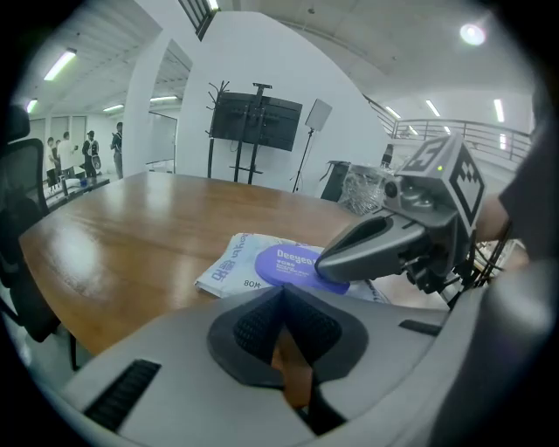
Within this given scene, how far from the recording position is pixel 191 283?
0.13m

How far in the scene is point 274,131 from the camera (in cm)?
153.5

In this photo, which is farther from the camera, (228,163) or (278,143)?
(228,163)

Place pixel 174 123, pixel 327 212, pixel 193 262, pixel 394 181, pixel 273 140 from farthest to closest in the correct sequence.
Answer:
pixel 174 123 → pixel 273 140 → pixel 327 212 → pixel 193 262 → pixel 394 181

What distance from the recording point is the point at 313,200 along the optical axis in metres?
0.56

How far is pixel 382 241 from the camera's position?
0.299ft

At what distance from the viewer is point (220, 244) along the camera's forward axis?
0.655ft

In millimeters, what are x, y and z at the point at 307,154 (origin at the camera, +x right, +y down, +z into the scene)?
(445, -1132, 2029)

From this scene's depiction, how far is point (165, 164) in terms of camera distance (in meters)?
3.24

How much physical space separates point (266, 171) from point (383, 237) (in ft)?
6.99

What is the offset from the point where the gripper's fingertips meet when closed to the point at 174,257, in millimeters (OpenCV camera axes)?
(-156, -4, 40)

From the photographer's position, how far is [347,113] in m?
1.77

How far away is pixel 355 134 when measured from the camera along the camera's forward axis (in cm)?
197.7

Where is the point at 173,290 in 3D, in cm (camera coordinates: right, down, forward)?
(-12.0, 7.6, 11.2)

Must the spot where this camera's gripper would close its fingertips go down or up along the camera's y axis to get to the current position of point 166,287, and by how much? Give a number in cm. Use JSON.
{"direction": "down", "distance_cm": 2.1}

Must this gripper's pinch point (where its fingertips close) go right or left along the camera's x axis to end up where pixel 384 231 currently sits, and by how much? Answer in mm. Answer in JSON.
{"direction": "right", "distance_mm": 85}

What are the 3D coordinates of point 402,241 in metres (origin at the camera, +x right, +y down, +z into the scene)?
(0.094, 0.015, 0.080)

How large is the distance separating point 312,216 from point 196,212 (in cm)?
30.5

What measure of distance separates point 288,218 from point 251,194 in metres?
0.18

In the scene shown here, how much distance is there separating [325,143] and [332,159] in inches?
12.07

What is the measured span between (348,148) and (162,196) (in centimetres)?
271.8

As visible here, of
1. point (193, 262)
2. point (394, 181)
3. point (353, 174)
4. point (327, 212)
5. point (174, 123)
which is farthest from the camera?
point (174, 123)

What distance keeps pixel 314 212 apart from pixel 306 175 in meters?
1.96

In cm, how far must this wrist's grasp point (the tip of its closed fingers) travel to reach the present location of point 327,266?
3.5

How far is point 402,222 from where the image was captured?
97 millimetres

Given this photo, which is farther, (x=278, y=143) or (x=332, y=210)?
(x=278, y=143)

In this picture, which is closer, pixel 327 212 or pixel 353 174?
pixel 327 212
